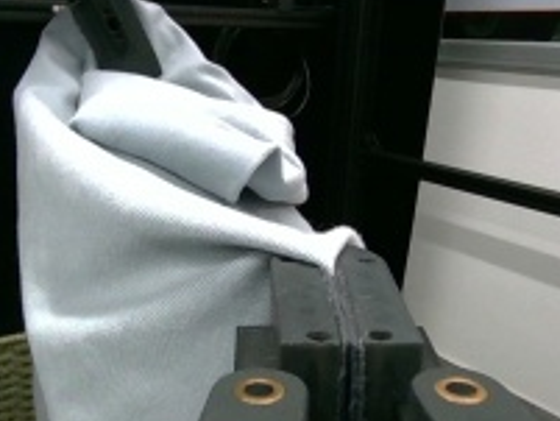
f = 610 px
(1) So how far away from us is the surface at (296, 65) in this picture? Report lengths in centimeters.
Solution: 161.1 cm
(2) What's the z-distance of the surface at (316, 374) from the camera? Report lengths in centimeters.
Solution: 8.2 cm
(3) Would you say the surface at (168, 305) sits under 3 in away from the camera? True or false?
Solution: false
